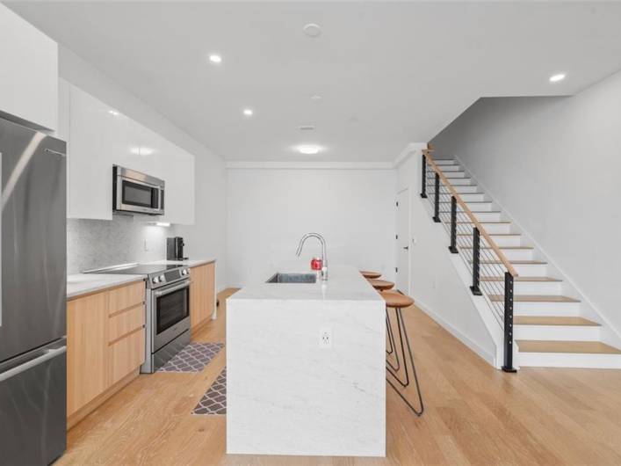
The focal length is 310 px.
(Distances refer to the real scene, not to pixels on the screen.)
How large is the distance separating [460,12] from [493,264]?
9.68 ft

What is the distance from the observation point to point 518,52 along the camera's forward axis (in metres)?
2.54

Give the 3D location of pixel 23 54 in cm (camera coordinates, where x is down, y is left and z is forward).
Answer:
(-90, 144, 158)

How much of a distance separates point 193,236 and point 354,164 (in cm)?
363

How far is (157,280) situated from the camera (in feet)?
9.37

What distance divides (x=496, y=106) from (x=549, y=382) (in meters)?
4.03

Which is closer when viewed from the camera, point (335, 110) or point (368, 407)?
point (368, 407)

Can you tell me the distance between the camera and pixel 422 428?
78.8 inches

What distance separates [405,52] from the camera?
8.41 feet

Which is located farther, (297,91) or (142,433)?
(297,91)

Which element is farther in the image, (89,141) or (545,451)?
(89,141)

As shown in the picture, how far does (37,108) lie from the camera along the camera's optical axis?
1654 mm

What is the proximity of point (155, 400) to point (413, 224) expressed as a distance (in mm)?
4538

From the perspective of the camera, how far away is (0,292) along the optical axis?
4.34 ft

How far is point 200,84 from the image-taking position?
10.4ft

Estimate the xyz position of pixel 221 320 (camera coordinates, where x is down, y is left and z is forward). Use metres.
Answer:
(1.24, 1.26, 4.46)

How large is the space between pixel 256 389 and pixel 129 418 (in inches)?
42.5

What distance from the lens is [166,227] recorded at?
4.27 meters

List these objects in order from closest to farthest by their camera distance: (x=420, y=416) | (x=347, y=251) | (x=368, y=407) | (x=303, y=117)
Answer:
(x=368, y=407)
(x=420, y=416)
(x=303, y=117)
(x=347, y=251)

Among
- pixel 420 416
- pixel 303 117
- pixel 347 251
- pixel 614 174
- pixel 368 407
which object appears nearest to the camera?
pixel 368 407

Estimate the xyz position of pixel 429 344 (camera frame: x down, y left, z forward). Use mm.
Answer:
(1258, -1357, 3514)

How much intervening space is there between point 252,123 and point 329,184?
277 centimetres

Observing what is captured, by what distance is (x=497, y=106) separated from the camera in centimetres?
482
